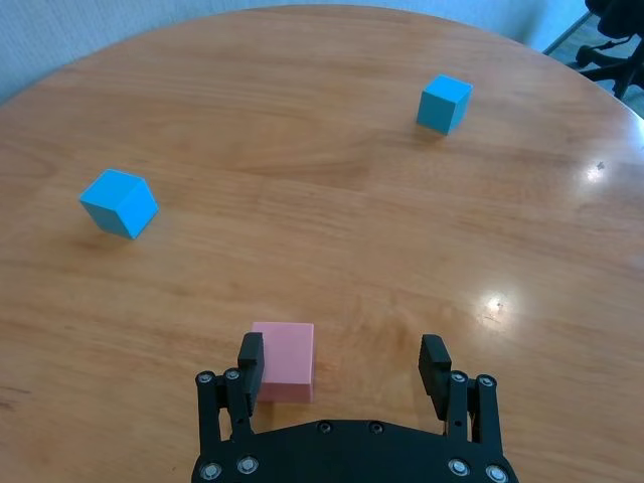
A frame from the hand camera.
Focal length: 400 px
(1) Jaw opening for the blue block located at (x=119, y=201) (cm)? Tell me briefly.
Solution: About 4.3 cm, judging by the image.
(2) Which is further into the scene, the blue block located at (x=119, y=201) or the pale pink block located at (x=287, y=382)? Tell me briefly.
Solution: The blue block is deeper.
